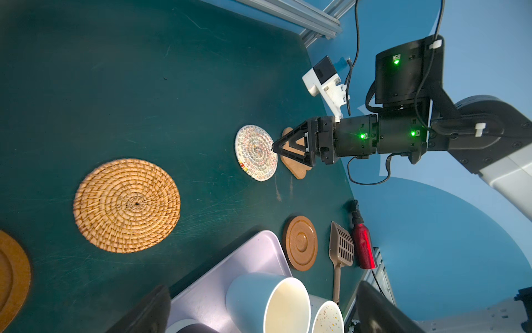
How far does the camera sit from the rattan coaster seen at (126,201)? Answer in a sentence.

The camera is 0.222 meters from the rattan coaster seen at (126,201).

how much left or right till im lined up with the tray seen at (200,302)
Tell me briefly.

For the tray: 0.083 meters to the left.

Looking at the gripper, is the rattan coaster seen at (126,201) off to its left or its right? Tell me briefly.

I'm going with left.

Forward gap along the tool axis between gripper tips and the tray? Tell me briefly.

I'd say 0.101 meters.

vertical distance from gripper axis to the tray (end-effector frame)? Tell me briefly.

Offset is 0.164 meters down.

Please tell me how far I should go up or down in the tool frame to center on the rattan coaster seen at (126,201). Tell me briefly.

Move 0.031 meters down.

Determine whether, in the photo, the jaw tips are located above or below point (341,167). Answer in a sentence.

In the photo, the jaw tips are below point (341,167).

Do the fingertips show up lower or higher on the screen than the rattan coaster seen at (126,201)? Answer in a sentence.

In the image, the fingertips appear lower than the rattan coaster seen at (126,201).

